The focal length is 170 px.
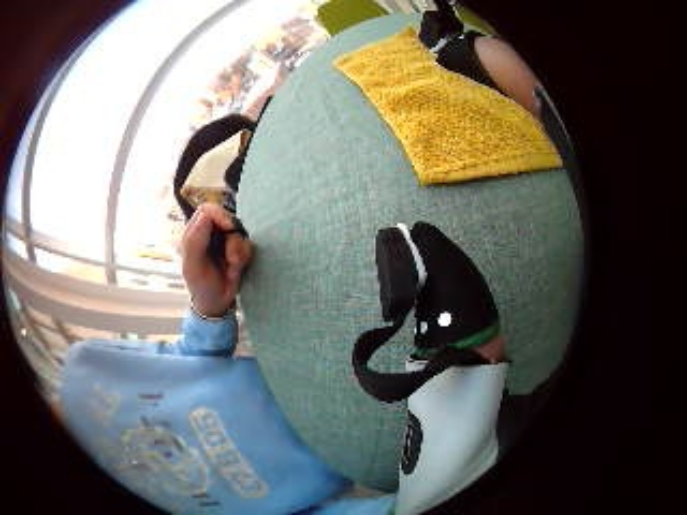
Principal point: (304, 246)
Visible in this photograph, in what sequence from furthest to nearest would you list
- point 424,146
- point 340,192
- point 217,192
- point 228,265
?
point 217,192
point 228,265
point 340,192
point 424,146

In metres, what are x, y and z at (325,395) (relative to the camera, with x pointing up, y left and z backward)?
(-0.130, -0.018, -0.111)

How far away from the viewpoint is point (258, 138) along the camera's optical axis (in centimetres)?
28.0

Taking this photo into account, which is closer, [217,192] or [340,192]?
[340,192]

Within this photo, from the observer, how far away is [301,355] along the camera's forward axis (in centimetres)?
13.6

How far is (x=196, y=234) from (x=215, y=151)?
46.9cm

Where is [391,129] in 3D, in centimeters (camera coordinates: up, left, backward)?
(10.1, -7.5, -11.4)

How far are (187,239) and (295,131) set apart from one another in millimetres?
196

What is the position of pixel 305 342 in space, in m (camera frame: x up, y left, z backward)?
(-0.087, -0.001, -0.136)

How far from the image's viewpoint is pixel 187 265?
0.541 feet

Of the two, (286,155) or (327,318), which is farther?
(286,155)

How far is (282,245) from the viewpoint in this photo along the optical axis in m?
0.18

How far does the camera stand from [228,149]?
0.47 m

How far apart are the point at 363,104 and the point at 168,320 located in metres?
1.43

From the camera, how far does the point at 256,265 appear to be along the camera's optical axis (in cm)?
20.8

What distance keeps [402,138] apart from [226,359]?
37.5 cm

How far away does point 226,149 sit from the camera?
46.8 cm

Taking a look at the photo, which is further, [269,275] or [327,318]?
[269,275]

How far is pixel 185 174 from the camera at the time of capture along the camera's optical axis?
0.50 meters

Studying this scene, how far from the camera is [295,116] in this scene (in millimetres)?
210

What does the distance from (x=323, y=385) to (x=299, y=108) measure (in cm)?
34.6

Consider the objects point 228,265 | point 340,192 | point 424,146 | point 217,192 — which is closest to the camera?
point 424,146

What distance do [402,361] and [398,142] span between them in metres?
0.16
